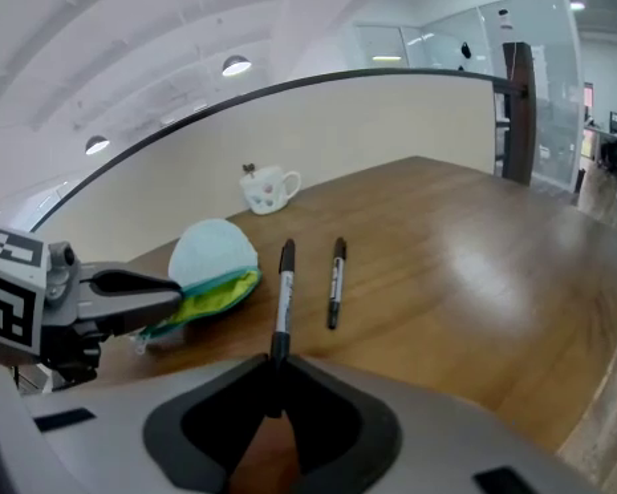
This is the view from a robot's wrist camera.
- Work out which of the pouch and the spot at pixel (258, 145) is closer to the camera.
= pouch
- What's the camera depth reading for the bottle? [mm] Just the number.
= not visible
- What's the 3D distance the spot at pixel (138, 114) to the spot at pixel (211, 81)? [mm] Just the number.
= 1643
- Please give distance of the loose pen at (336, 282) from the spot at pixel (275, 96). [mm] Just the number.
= 459
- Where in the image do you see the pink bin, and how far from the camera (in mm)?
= pink bin not found
